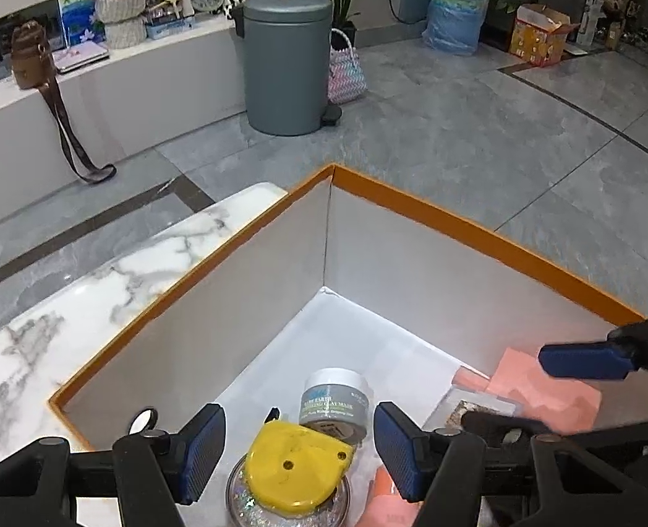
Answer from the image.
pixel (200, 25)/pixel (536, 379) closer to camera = Pixel (536, 379).
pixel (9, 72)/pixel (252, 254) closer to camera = Pixel (252, 254).
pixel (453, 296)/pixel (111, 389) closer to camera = Pixel (111, 389).
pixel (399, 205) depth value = 27.3 cm.
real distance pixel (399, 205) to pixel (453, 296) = 6.8 cm.
